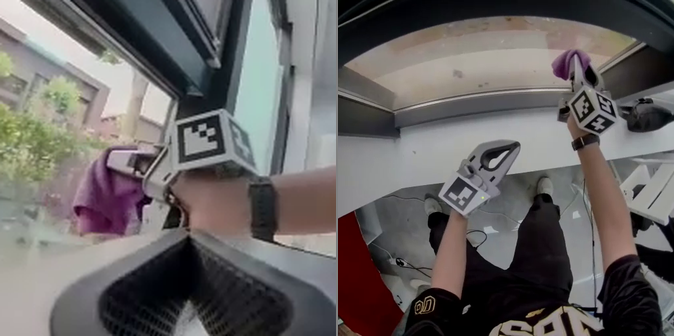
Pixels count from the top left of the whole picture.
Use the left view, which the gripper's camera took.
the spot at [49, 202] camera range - 35 cm
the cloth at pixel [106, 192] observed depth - 33 cm
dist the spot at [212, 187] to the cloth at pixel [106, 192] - 15 cm
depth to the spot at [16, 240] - 31 cm
